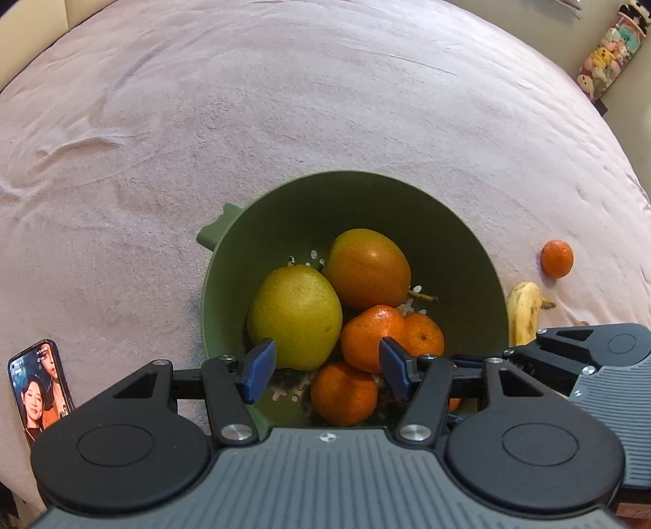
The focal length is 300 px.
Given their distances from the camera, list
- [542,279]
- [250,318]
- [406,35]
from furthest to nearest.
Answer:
[406,35], [542,279], [250,318]

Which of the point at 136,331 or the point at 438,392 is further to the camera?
the point at 136,331

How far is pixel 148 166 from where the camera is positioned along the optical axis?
26.3 centimetres

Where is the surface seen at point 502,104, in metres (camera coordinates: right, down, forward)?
(0.349, -0.334, 0.464)

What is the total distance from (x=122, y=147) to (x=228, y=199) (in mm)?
161

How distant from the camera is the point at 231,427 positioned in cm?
6.4

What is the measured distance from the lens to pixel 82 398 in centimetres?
17.1

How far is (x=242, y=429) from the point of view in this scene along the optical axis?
63 millimetres

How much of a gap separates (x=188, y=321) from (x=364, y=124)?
0.975ft

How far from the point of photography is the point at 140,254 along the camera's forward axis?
22.6 cm

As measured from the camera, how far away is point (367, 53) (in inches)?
17.20

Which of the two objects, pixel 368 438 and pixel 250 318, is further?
pixel 250 318

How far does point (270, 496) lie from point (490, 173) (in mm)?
428

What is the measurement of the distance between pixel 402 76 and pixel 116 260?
1.596ft

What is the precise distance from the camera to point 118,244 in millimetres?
225

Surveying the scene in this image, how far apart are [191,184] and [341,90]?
0.816ft

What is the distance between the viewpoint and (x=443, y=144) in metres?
0.359

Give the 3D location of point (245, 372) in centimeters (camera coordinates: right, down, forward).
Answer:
(-2.9, 3.6, 10.2)

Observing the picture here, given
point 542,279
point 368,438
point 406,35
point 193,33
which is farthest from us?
point 406,35

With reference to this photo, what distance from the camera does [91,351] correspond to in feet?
0.614

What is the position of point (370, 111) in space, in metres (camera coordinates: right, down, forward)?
(0.057, -0.212, 0.358)

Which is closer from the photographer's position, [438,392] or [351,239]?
[438,392]

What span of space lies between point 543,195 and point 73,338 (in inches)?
23.59
